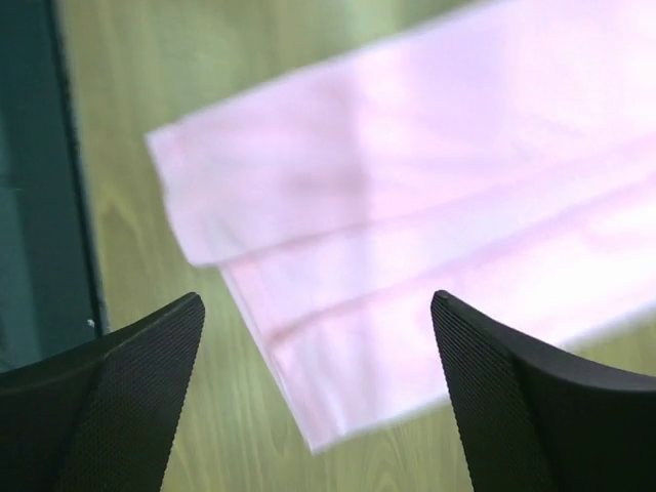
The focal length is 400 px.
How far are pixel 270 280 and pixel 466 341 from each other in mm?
186

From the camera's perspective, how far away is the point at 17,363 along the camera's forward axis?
11.12 inches

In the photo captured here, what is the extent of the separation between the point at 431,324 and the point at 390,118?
5.66 inches

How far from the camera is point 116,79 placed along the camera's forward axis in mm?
262

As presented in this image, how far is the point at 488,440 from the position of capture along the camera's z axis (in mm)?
96

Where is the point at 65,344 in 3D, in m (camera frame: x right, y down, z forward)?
(-0.189, 0.069, 0.283)

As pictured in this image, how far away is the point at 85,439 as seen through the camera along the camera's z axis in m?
0.08

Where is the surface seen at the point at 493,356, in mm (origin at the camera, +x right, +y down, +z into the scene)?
(38, 25, 93)

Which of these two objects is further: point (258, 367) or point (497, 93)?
point (258, 367)

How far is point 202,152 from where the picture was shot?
0.864ft

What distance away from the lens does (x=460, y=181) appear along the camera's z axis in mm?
271

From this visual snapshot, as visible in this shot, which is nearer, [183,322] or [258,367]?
[183,322]

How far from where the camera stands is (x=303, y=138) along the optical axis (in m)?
0.27

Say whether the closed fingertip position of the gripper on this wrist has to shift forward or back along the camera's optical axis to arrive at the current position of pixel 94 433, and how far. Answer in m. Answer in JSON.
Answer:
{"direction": "back", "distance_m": 0.068}

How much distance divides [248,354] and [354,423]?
9.3cm

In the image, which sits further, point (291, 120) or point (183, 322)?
point (291, 120)

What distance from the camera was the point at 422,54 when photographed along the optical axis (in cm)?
26.0

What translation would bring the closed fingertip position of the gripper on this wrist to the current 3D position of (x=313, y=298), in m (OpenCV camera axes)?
(-0.006, 0.016, 0.132)

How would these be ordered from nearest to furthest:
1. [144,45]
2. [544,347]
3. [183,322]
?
[544,347] < [183,322] < [144,45]

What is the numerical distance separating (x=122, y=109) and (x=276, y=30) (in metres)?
0.11

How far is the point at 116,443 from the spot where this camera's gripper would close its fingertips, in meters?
0.08

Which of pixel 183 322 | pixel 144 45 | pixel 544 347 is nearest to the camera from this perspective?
pixel 544 347

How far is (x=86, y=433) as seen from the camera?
3.10 inches

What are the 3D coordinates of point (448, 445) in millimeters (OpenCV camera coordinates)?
(88, 148, 299)

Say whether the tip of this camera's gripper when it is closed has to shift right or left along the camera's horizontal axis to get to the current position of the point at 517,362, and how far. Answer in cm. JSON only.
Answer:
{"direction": "right", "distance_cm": 4.4}

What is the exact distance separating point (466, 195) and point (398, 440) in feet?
0.61

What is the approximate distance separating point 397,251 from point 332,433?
0.466ft
